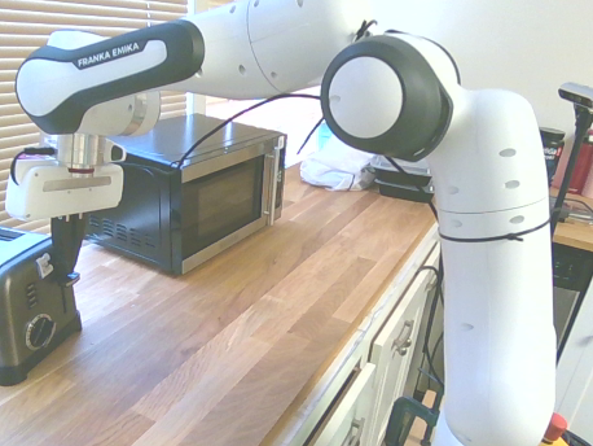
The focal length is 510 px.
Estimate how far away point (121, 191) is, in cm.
84.2
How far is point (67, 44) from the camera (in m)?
0.669
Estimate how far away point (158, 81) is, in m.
0.534
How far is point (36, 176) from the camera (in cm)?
67.6
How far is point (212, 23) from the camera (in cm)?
52.4
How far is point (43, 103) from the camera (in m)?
0.573
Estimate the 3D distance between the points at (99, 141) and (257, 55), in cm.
33.0
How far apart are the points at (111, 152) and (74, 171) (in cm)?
7.1
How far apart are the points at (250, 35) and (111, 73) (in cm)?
15.8
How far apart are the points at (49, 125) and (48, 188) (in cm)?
13.8
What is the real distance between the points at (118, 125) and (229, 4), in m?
0.223
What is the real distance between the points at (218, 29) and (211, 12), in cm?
2.4
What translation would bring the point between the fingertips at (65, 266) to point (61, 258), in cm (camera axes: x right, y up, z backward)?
0.1, 1.2, 1.5
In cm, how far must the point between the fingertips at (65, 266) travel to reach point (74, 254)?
2.5
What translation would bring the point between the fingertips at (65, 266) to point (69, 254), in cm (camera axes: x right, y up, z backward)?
1.3, 1.8, 1.5
